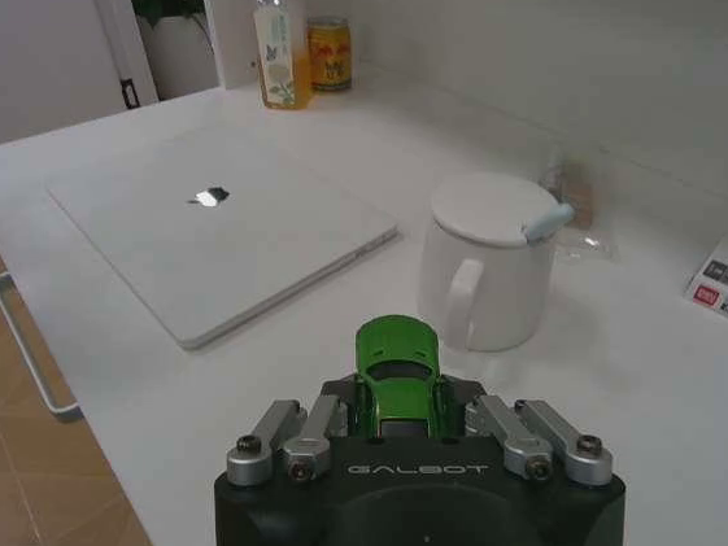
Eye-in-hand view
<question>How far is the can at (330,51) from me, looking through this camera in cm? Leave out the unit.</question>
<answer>67.5</answer>
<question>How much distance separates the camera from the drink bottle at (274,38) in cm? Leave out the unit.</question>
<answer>61.5</answer>
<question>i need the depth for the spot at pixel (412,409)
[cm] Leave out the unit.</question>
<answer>17.8</answer>
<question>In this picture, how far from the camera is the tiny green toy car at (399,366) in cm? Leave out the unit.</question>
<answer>20.0</answer>
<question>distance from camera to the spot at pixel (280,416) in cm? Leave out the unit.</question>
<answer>14.9</answer>
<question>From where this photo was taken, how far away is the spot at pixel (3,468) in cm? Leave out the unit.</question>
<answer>108.8</answer>
